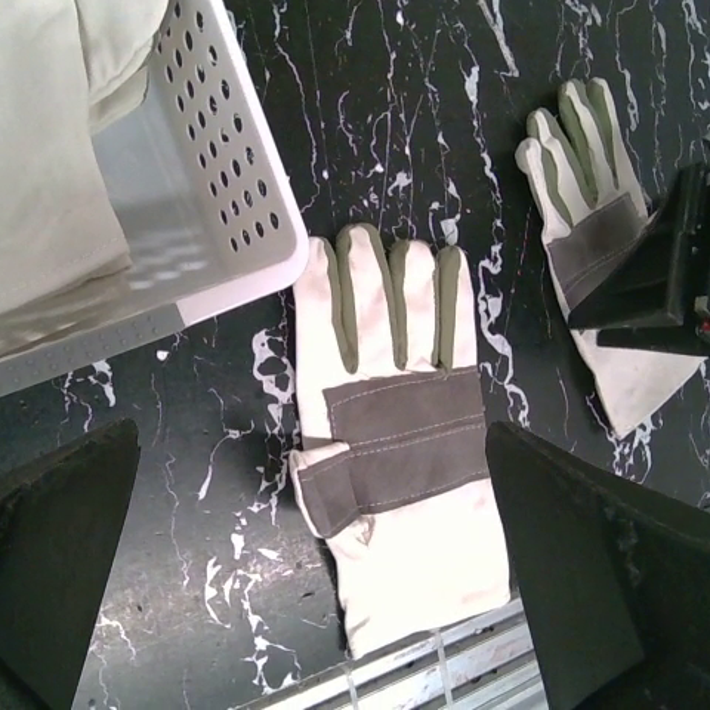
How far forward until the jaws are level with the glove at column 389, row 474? 8.8 centimetres
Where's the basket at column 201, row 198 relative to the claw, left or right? left
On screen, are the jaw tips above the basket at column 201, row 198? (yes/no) no
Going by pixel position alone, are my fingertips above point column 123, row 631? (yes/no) yes
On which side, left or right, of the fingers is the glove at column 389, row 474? right
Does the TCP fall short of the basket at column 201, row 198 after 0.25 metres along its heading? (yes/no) no
